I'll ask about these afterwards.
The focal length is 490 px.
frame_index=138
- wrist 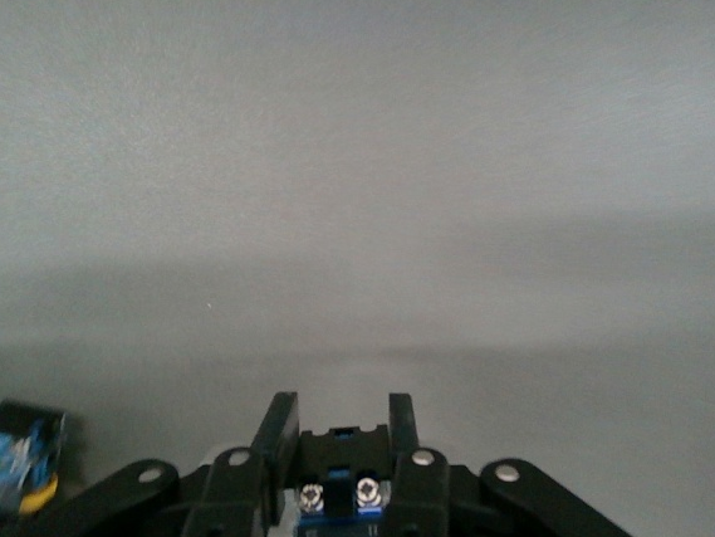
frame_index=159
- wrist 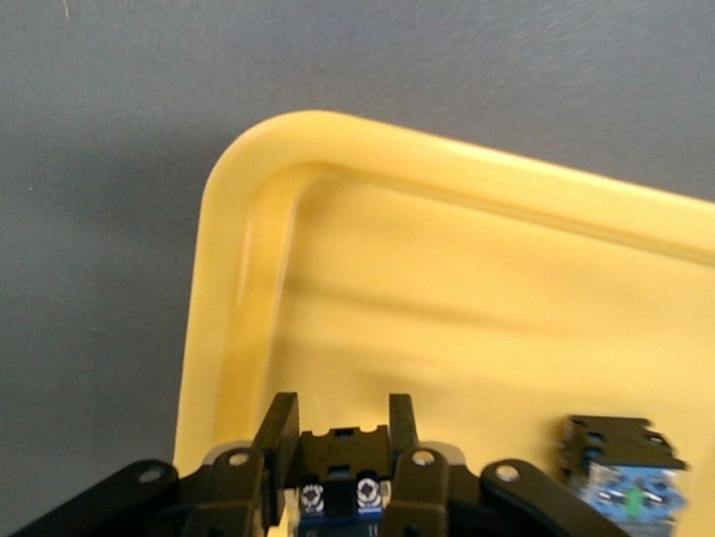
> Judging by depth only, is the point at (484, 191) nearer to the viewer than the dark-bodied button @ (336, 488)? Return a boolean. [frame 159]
false
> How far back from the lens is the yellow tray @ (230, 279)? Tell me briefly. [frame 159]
The camera is 6 inches from the yellow tray @ (230, 279).
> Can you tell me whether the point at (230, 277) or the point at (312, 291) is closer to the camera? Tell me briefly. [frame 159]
Looks like the point at (230, 277).
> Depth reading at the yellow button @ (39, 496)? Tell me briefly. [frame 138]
That's 9 inches.
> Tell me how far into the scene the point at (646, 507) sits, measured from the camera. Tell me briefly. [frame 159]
7 inches or so.
